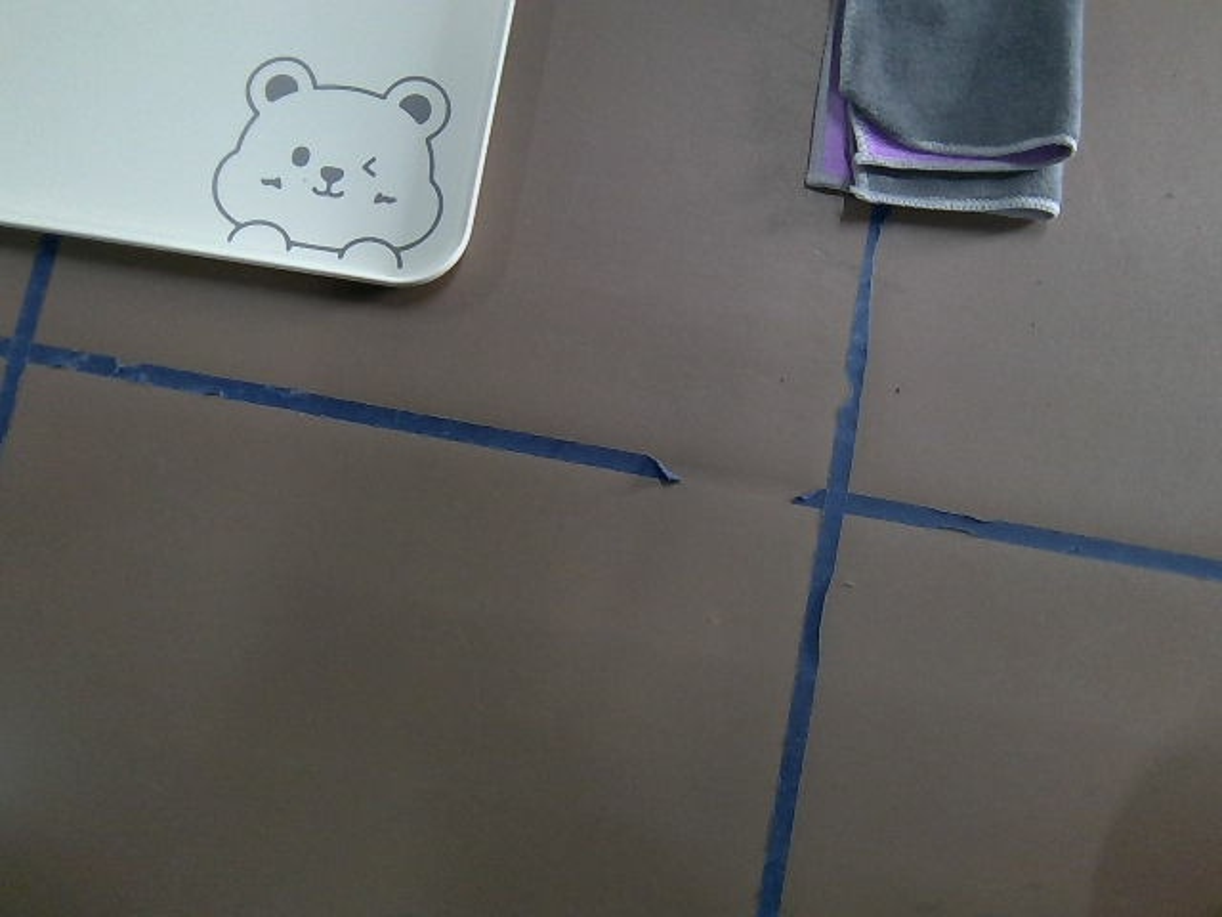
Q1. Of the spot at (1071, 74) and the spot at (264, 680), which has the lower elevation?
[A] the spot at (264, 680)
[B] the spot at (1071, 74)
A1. [A]

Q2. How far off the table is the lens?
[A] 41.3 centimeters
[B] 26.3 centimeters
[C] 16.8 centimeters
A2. [A]

